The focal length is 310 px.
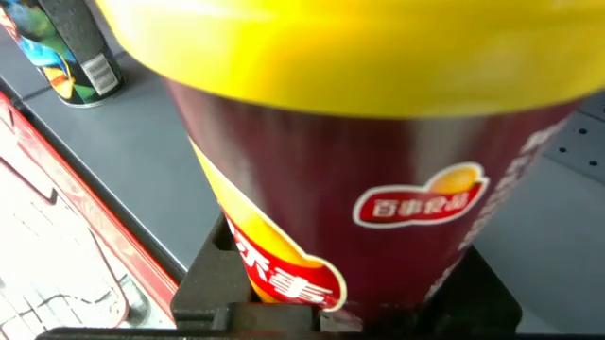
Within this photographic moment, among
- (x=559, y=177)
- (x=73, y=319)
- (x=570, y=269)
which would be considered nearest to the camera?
(x=570, y=269)

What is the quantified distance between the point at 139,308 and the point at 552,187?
1149 mm

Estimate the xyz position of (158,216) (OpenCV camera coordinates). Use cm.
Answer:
(-11.0, 3.4, 24.2)

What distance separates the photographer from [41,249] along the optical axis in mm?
1100

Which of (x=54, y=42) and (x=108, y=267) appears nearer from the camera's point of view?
(x=54, y=42)

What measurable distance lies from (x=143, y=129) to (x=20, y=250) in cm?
118.1

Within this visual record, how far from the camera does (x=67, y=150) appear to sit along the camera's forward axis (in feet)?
0.924

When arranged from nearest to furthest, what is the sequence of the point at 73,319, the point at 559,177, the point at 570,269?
the point at 570,269
the point at 559,177
the point at 73,319

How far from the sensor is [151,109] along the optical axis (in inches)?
12.35

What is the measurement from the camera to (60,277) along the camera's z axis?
3.580ft

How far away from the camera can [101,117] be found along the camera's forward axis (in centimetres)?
30.5

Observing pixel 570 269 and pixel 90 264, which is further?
pixel 90 264

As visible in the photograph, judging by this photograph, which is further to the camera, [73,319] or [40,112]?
[73,319]

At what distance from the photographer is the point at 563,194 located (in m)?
0.267

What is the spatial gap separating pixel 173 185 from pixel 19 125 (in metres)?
0.193

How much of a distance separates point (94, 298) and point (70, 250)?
19.6cm

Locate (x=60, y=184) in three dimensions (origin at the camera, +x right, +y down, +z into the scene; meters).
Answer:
(-0.222, 0.011, 0.288)

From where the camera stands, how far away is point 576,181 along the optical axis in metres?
0.275

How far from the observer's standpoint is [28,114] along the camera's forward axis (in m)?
0.310

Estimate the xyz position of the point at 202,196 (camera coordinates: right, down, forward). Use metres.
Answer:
(-0.080, 0.020, 0.254)

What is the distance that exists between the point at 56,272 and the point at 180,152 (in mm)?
1159

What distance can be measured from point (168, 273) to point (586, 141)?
1.148 feet

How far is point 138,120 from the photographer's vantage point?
0.997 feet
